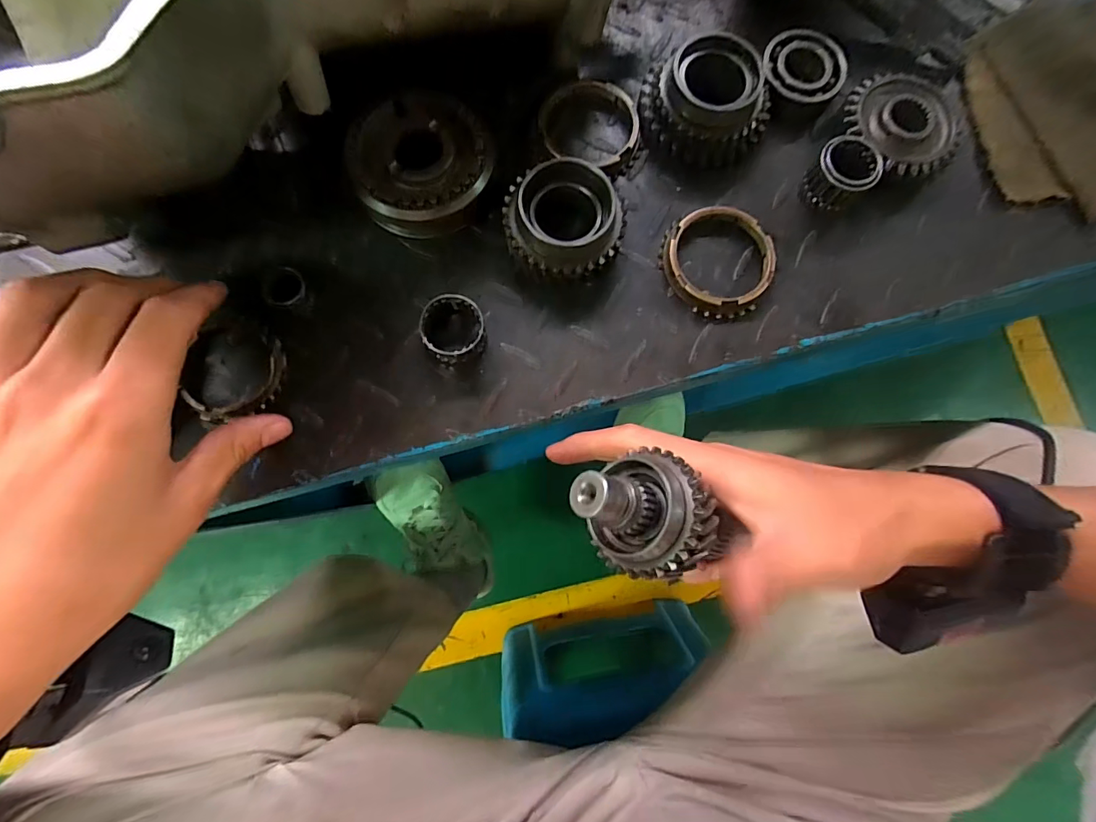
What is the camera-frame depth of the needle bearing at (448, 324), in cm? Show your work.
Edge pixels: (452, 293), (452, 364)
Actual size parallel to the image plane ≈ 3.8 cm
Size in pixels = 364 − 293 = 71 px
Focal length ≈ 470 px
Distance from the camera = focal length × actual size ÷ size in pixels = 470 × 3.8 ÷ 71 = 25.2 cm
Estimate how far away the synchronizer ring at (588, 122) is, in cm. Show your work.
Edge pixels: (537, 128), (640, 128)
Actual size parallel to the image plane ≈ 6.1 cm
Size in pixels = 640 − 537 = 103 px
Distance from the camera = focal length × actual size ÷ size in pixels = 470 × 6.1 ÷ 103 = 27.8 cm
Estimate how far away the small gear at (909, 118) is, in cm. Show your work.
Edge pixels: (842, 121), (960, 121)
Actual size parallel to the image plane ≈ 6.9 cm
Size in pixels = 960 − 842 = 118 px
Distance from the camera = focal length × actual size ÷ size in pixels = 470 × 6.9 ÷ 118 = 27.5 cm
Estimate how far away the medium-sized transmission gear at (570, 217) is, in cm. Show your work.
Edge pixels: (502, 216), (624, 216)
Actual size parallel to the image plane ≈ 6.7 cm
Size in pixels = 624 − 502 = 122 px
Distance from the camera = focal length × actual size ÷ size in pixels = 470 × 6.7 ÷ 122 = 25.8 cm
